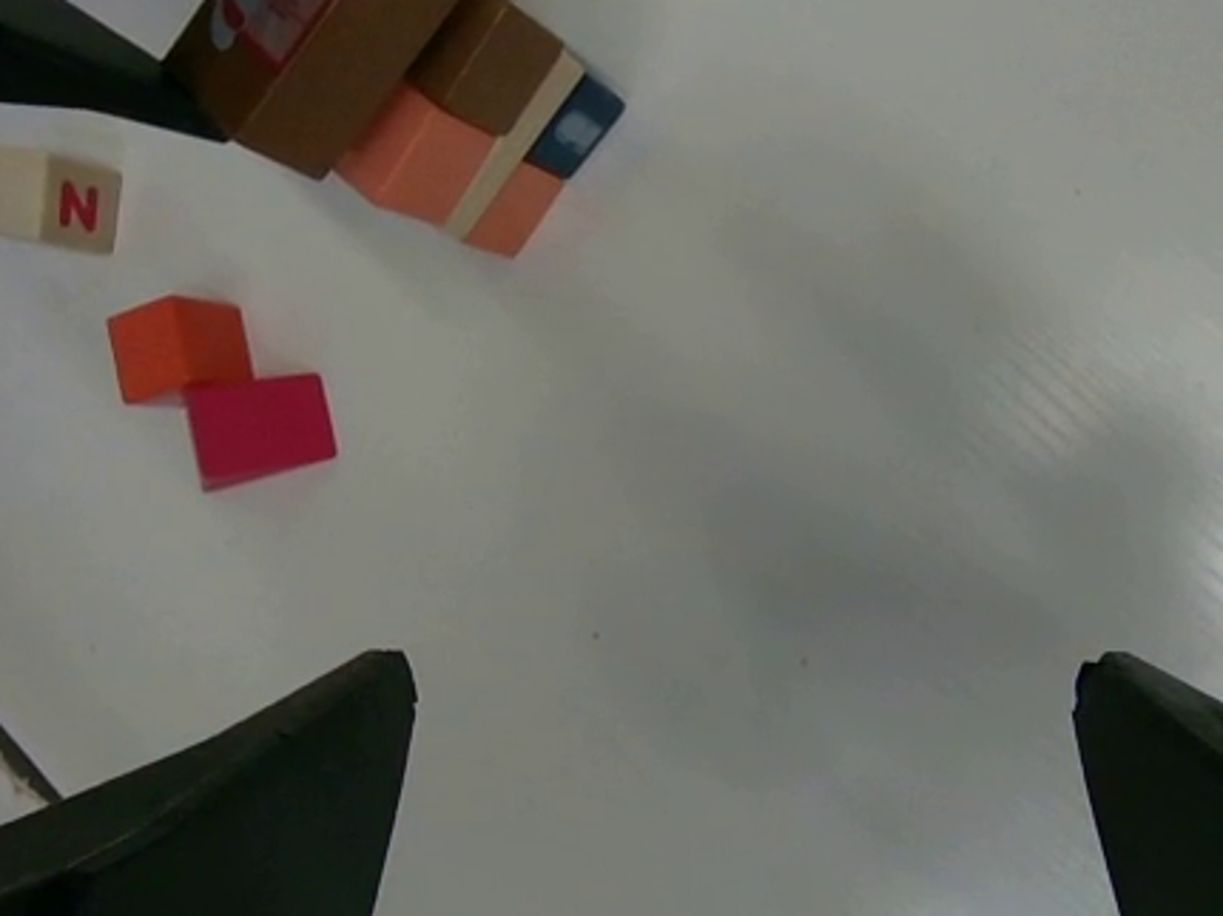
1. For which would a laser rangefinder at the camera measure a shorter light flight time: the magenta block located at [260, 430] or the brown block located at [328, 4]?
the brown block
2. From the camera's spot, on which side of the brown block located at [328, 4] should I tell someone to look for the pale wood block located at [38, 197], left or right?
left
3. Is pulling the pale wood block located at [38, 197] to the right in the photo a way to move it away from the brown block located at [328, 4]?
no
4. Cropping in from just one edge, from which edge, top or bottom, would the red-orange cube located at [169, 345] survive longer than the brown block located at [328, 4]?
top
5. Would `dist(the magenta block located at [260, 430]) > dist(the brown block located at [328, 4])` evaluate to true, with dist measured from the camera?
yes
